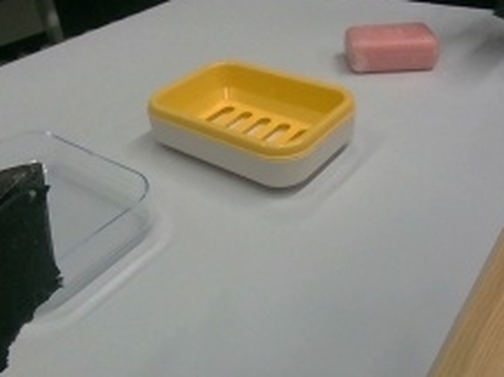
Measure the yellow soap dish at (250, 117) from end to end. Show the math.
Actual size ≈ 13.8 cm
Edge pixels: (152, 98), (342, 145)
Size in pixels = √((342 - 152)² + (145 - 98)²) = 196 px
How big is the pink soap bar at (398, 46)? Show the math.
Actual size ≈ 7.8 cm
Edge pixels: (346, 49), (437, 45)
Size in pixels = √((437 - 346)² + (49 - 45)²) = 91 px
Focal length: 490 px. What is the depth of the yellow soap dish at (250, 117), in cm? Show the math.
Depth = focal length × actual size / size in pixels = 490 × 13.8 / 196 = 34.5 cm
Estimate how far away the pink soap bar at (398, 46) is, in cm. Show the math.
Depth = focal length × actual size / size in pixels = 490 × 7.8 / 91 = 42.0 cm
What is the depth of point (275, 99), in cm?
36.9
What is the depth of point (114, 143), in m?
0.372
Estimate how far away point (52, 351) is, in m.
0.222
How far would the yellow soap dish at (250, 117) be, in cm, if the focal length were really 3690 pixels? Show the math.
Depth = focal length × actual size / size in pixels = 3690 × 13.8 / 196 = 259.8 cm
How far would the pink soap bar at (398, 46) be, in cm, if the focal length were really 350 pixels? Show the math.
Depth = focal length × actual size / size in pixels = 350 × 7.8 / 91 = 30.0 cm
